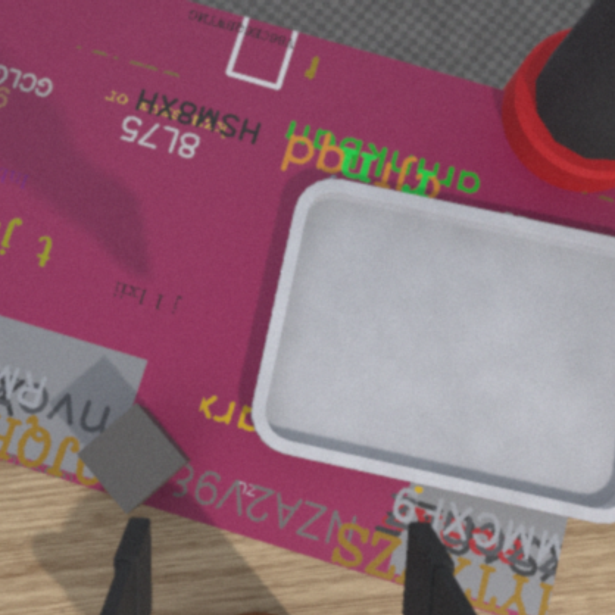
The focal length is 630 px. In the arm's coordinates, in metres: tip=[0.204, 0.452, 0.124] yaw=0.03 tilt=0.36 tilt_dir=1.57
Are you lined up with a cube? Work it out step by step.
Cube: pixel (133, 458)
Spot straight below the gripper: (256, 509)
Gap right in the picture ≈ -0.058 m
Gap up in the picture ≈ 0.026 m
Picture right, in the arm's axes = (cos(yaw), sin(yaw)) = (cos(0.03), sin(0.03)) = (1.000, 0.030)
Picture up, in the arm's axes = (-sin(yaw), cos(yaw)) = (-0.030, 1.000)
Move = gap right × picture right + gap up × picture up = -0.058 × (1.000, 0.030) + 0.026 × (-0.030, 1.000) = (-0.059, 0.024) m
Target = tip + move = (0.204, 0.452) + (-0.059, 0.024) = (0.145, 0.476) m
Length of the move = √((-0.059)² + 0.024²) = 0.064 m
Lined up (within 0.02 m)? 0.064 ≥ 0.02, so no
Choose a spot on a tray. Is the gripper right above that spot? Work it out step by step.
Tray: pixel (464, 350)
Spot straight below the gripper: (256, 509)
Gap right in the picture ≈ 0.110 m
Gap up in the picture ≈ 0.084 m
Picture right, in the arm's axes = (cos(yaw), sin(yaw)) = (cos(0.03), sin(0.03)) = (1.000, 0.030)
Picture up, in the arm's axes = (-sin(yaw), cos(yaw)) = (-0.030, 1.000)
Move = gap right × picture right + gap up × picture up = 0.110 × (1.000, 0.030) + 0.084 × (-0.030, 1.000) = (0.107, 0.087) m
Target = tip + move = (0.204, 0.452) + (0.107, 0.087) = (0.311, 0.539) m
Length of the move = √(0.107² + 0.087²) = 0.138 m
Lined up (within 0.02 m)? 0.138 ≥ 0.02, so no
